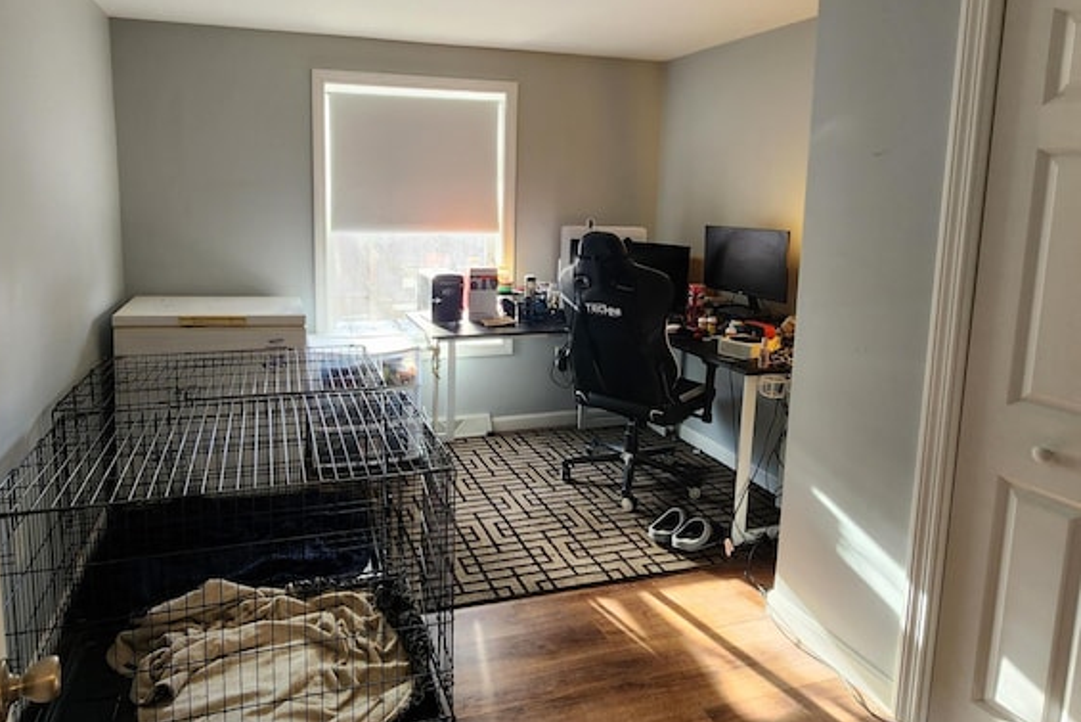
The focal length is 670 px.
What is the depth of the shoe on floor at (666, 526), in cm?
296.5
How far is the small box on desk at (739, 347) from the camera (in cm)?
280.6
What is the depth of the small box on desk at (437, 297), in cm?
359.0
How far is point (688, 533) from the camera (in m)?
2.88
